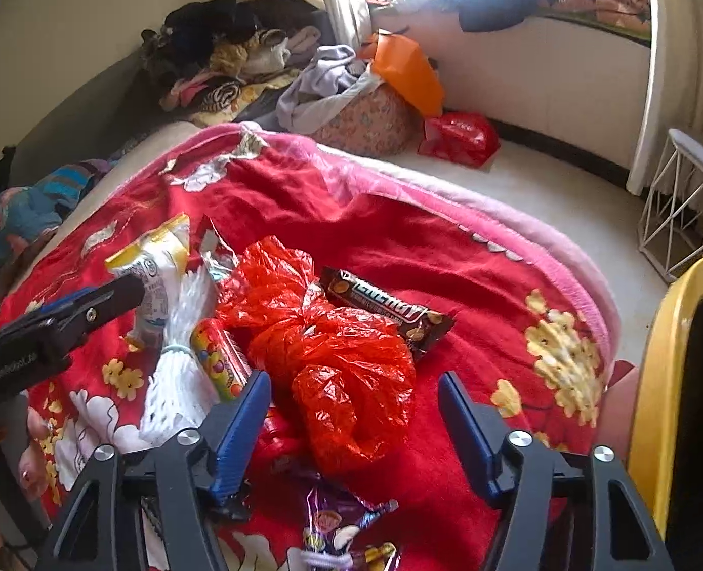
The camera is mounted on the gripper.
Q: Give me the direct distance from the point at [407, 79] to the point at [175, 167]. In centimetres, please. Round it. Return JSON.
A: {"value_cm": 109}
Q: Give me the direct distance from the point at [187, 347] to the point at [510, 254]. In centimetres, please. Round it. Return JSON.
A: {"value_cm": 22}
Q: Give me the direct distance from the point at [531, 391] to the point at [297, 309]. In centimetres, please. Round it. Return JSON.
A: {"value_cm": 13}
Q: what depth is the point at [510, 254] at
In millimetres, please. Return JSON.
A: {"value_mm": 185}
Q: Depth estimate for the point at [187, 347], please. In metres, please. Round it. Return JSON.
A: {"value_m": 0.18}
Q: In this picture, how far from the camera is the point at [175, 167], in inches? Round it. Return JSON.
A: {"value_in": 18}
